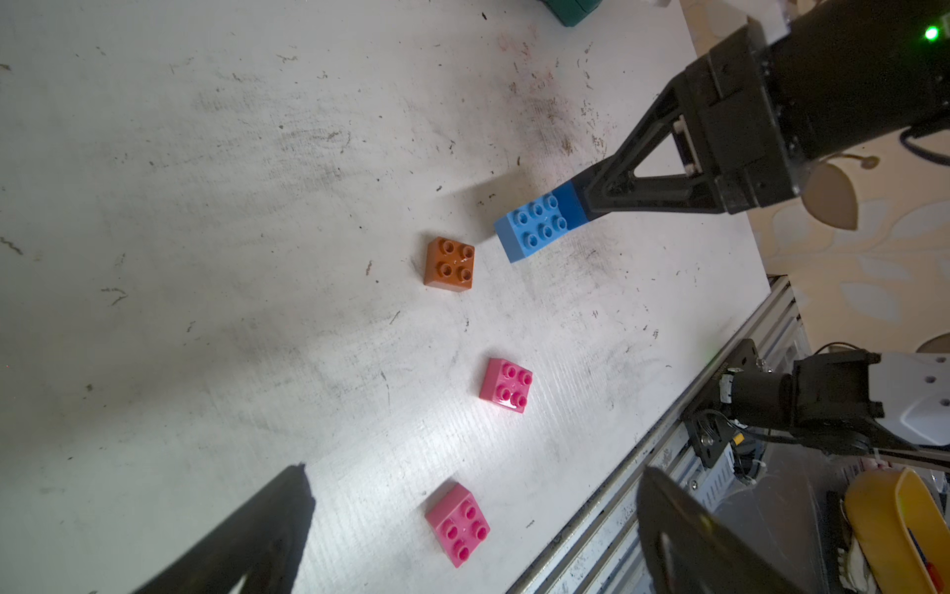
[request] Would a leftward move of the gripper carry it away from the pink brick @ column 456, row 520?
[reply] no
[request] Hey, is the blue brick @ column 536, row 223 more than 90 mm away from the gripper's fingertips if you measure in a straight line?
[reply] yes
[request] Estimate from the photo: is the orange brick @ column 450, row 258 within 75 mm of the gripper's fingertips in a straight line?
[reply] no
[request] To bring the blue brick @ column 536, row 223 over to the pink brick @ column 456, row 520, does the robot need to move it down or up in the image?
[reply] down
